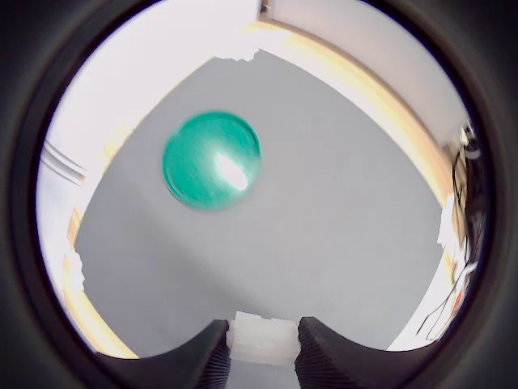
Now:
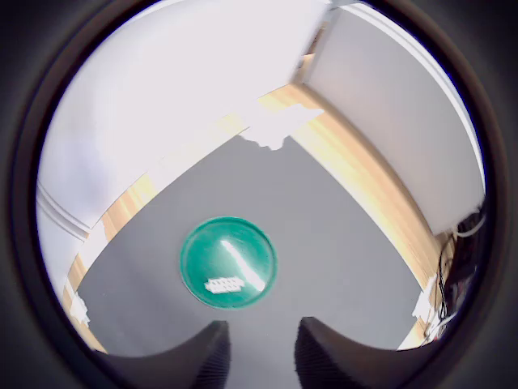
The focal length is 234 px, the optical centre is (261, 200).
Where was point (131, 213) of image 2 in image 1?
[122, 141]
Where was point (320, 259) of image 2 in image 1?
[309, 145]
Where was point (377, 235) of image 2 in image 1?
[372, 127]
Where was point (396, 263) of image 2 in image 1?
[402, 161]
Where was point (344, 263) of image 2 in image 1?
[339, 151]
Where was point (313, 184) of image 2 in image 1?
[291, 81]
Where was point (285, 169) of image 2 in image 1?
[261, 73]
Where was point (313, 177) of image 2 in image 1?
[290, 76]
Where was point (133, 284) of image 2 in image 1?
[122, 206]
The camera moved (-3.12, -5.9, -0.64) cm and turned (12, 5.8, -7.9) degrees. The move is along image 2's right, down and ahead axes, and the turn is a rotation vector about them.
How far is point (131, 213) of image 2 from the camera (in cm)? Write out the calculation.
In image 1: (122, 141)
Lens distortion: too large to triangulate
Depth by eye ~ 19.4 cm
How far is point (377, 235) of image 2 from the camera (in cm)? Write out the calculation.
In image 1: (372, 127)
Lens distortion: too large to triangulate
Depth by eye ~ 23.2 cm
